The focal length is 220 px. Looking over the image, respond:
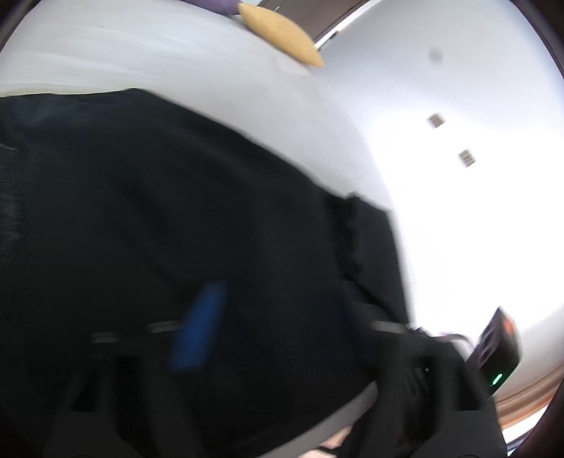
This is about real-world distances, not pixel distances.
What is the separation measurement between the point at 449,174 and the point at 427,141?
0.991 feet

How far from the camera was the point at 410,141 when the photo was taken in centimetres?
134.6

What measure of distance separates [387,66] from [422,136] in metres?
1.07

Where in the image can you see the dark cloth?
[141, 211]

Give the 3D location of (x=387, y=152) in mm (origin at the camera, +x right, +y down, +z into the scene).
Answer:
(864, -602, 1489)

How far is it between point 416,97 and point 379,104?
378 millimetres

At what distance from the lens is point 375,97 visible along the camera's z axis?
1.67m

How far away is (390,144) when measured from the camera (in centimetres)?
148.0

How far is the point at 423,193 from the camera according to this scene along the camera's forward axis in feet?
4.08

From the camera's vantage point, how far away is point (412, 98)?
1.35 metres

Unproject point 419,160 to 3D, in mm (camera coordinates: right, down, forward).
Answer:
(1022, -501, 1285)

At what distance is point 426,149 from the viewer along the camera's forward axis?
124.4 centimetres

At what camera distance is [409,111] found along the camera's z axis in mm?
1369

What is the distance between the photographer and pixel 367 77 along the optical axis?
1.79m
